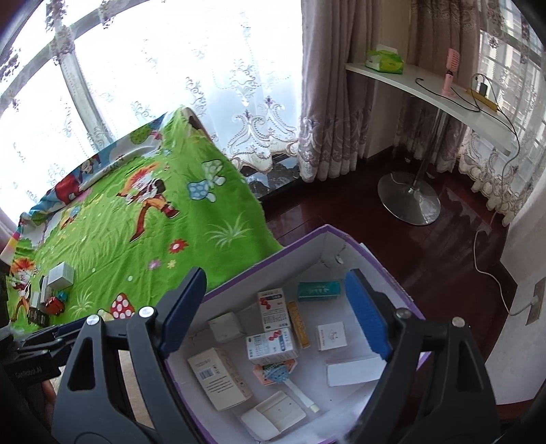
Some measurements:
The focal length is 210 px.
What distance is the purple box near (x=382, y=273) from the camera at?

24.4 cm

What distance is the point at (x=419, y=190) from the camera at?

104.9 cm

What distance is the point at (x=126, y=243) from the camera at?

32.5 cm

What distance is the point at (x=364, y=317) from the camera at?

8.5 cm

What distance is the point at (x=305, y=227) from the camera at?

104.1 cm

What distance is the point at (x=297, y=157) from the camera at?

115.0 cm

